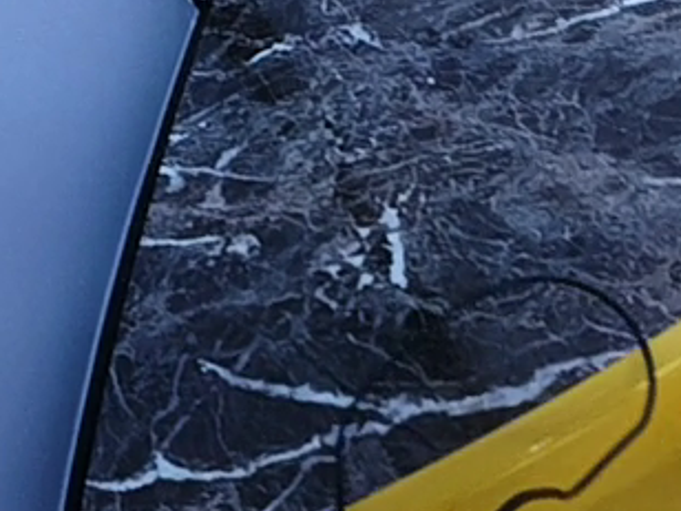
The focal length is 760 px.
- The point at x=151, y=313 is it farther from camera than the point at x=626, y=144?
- Yes
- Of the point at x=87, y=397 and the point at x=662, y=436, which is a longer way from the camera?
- The point at x=87, y=397
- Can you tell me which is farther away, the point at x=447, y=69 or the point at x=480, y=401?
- The point at x=447, y=69
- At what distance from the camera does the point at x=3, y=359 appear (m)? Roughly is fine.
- Approx. 0.33 meters
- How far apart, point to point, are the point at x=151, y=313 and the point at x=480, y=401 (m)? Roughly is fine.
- Approx. 0.16 meters
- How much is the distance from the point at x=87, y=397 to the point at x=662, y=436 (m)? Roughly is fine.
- Approx. 0.27 meters
